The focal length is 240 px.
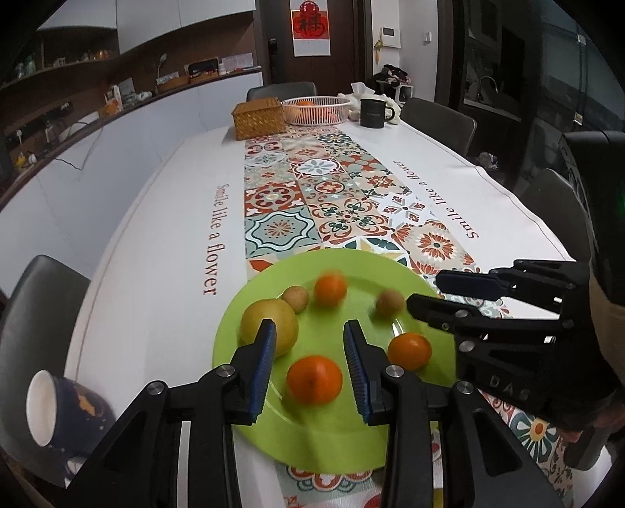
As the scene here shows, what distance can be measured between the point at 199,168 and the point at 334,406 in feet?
1.92

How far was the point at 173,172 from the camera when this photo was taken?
53.1 centimetres

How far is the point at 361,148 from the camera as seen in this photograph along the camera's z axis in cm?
53.1

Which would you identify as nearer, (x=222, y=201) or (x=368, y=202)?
(x=368, y=202)

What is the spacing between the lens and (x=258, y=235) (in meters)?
0.32

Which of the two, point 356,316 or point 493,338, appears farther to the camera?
point 356,316

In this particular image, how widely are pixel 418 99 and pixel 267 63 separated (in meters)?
1.47

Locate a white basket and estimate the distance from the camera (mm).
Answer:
(316, 111), 643 mm

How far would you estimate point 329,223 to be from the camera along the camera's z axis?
32.9 centimetres

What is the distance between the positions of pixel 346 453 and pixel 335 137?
679 millimetres

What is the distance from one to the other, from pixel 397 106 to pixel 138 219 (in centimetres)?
94.4

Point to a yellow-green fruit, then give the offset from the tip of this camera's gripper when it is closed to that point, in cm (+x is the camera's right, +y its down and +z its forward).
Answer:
[284,323], offset (-1.9, 1.0, 5.1)

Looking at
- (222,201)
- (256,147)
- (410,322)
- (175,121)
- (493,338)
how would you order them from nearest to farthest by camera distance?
(493,338) < (410,322) < (222,201) < (256,147) < (175,121)

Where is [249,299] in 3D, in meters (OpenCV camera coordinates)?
(-0.059, 0.032, 0.226)

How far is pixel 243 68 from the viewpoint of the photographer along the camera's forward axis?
1306mm

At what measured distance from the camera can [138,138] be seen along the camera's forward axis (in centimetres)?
108.3

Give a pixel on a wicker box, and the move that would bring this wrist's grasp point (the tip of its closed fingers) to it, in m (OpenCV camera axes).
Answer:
(258, 117), offset (-0.153, -0.473, 0.471)

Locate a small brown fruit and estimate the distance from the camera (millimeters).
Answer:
(295, 297), 215 millimeters

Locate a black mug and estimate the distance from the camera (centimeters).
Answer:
(373, 113), 63.3 centimeters

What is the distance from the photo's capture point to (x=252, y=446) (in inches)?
5.85

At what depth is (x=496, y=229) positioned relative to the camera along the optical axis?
0.31m

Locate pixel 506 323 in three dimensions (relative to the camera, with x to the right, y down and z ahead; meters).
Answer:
(0.091, 0.027, 0.081)

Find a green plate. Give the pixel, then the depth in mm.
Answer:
(332,430), 151 mm
